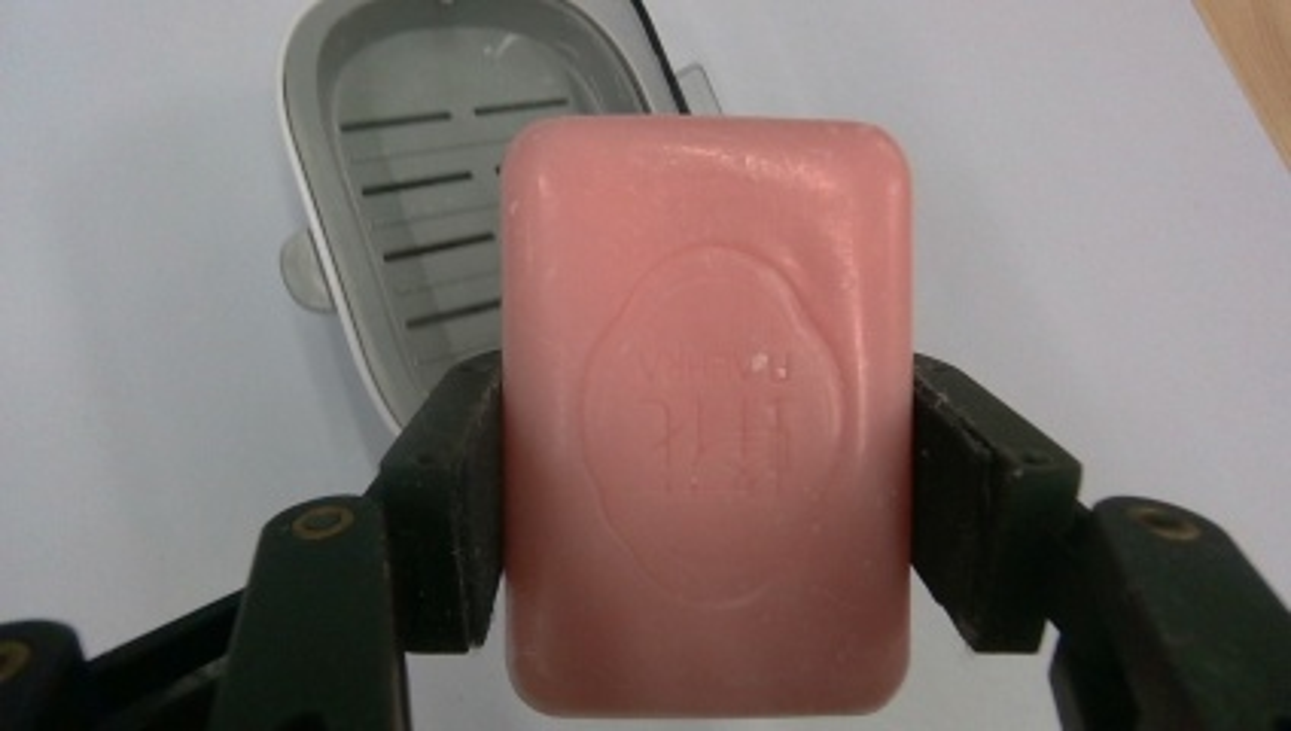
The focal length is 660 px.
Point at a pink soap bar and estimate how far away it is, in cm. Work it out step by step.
Position in the image: (704, 236)
Endpoints: (506, 415), (908, 415)
Size in pixels = 908 − 506 = 402 px
Real size ≈ 4.9 cm
Depth = focal length × real size ÷ size in pixels = 660 × 4.9 ÷ 402 = 8.0 cm
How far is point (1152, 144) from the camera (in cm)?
23.7
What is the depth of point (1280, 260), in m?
0.23
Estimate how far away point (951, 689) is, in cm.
18.7
